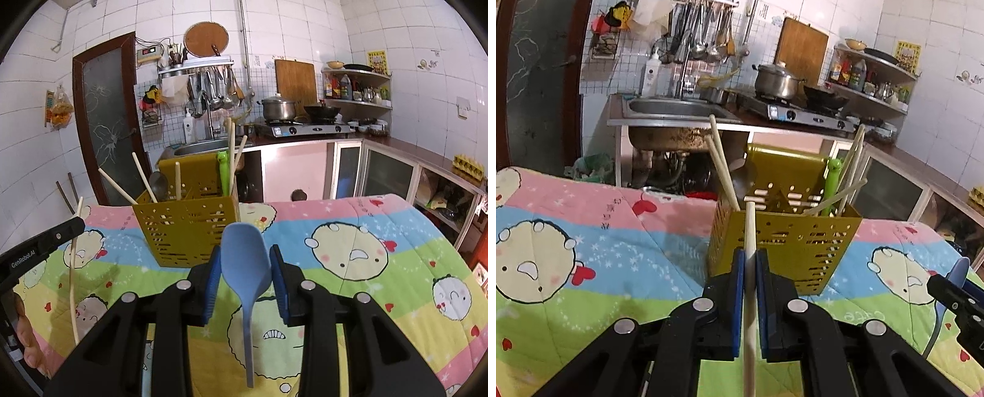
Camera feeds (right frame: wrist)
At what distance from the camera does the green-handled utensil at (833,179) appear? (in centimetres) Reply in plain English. The green-handled utensil at (833,179) has a depth from the camera of 30.0 cm.
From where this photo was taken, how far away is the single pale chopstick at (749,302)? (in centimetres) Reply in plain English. The single pale chopstick at (749,302) lies at roughly 10.8 cm from the camera.
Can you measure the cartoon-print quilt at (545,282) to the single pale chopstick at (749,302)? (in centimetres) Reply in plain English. The distance of the cartoon-print quilt at (545,282) from the single pale chopstick at (749,302) is about 26.5 cm.
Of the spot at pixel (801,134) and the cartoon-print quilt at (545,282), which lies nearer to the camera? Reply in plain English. Between the spot at pixel (801,134) and the cartoon-print quilt at (545,282), the one more in the foreground is the cartoon-print quilt at (545,282).
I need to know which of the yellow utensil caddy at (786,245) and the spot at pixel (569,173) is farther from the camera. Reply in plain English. Of the yellow utensil caddy at (786,245) and the spot at pixel (569,173), the one farther from the camera is the spot at pixel (569,173).
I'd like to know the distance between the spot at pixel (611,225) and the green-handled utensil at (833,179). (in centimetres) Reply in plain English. The spot at pixel (611,225) and the green-handled utensil at (833,179) are 31.5 cm apart.
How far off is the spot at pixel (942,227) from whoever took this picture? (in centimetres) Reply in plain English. The range from the camera to the spot at pixel (942,227) is 122.4 cm.
